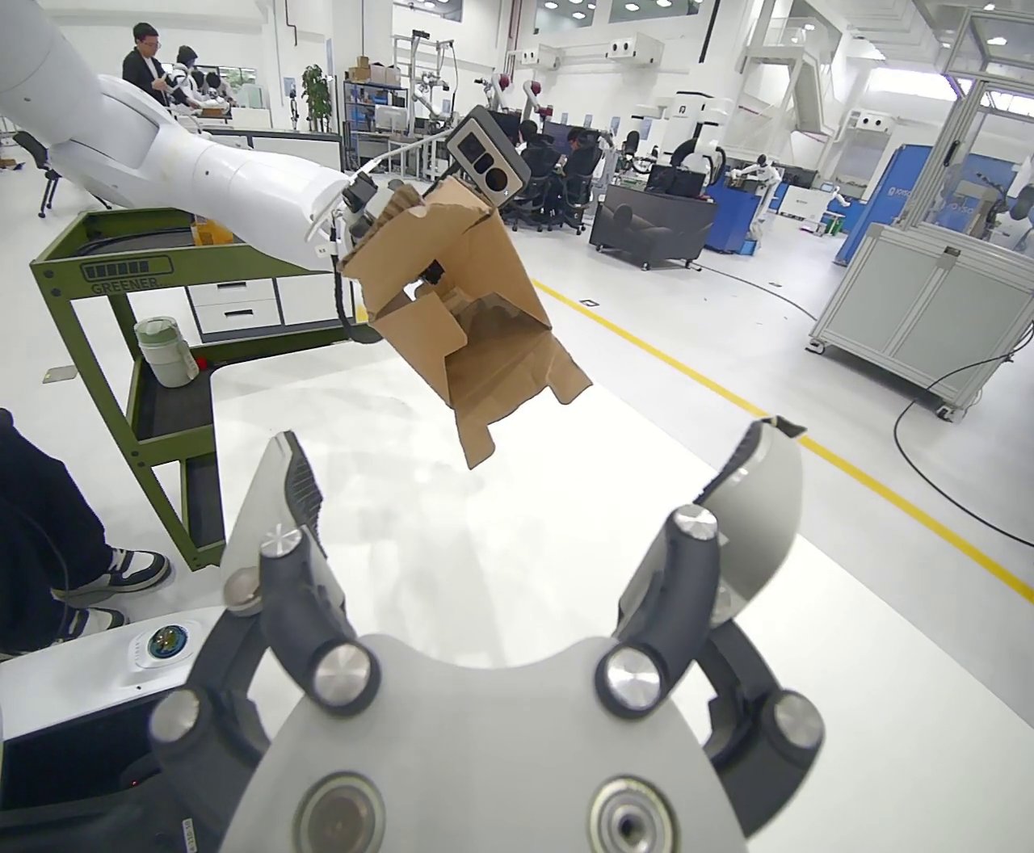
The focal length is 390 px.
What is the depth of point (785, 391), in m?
2.20
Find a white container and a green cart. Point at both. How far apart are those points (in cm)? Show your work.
White container: pixel (166, 351), depth ~ 77.1 cm
Green cart: pixel (98, 265), depth ~ 49.0 cm
Difference across the image ~ 15.8 cm
Depth difference = 77.1 - 49.0 = 28.1 cm
Straight-line distance = sqrt(difference across the image**2 + depth difference**2) = sqrt(15.8**2 + 28.1**2) = 32.2 cm
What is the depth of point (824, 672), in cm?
35.0
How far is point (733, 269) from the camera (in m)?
4.30
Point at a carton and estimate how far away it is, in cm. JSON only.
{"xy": [477, 324], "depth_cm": 25.0}
